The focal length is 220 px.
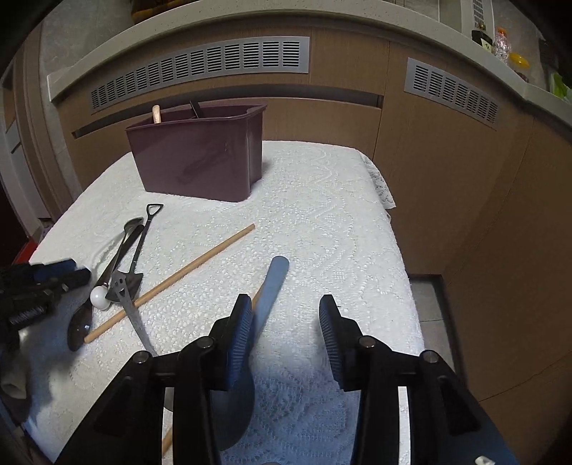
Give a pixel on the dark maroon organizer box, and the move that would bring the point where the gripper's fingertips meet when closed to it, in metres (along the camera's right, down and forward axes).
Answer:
(200, 157), offset (-0.096, -0.133, 0.095)

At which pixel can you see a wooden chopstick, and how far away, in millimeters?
(172, 283), 174 millimeters

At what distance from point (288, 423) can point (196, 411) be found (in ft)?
0.29

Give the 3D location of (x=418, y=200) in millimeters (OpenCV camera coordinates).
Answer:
(344, -110, 485)

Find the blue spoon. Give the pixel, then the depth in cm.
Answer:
(270, 286), 17.5 cm

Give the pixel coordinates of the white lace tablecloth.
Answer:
[322, 215]

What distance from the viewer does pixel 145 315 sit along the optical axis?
150 mm

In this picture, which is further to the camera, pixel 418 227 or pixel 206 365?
pixel 418 227

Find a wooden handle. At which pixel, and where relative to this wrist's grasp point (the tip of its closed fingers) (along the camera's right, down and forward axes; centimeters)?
[156,113], offset (-19.7, -23.4, 12.4)

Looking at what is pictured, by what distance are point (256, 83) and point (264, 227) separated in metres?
0.32

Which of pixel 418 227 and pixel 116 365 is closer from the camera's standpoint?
pixel 116 365

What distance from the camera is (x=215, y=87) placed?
34.9 centimetres

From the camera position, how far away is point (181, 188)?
26.3 centimetres

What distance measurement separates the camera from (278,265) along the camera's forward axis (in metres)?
0.19

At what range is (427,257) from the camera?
625mm

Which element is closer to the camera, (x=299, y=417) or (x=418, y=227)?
(x=299, y=417)

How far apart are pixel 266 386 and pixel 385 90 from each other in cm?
48.5

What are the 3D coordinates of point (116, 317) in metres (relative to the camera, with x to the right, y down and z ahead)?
(-0.145, 0.065, 0.141)

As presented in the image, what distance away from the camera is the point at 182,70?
0.32m

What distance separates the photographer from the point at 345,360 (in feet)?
0.24

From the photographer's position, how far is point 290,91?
35.8cm

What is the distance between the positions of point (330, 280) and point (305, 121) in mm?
348
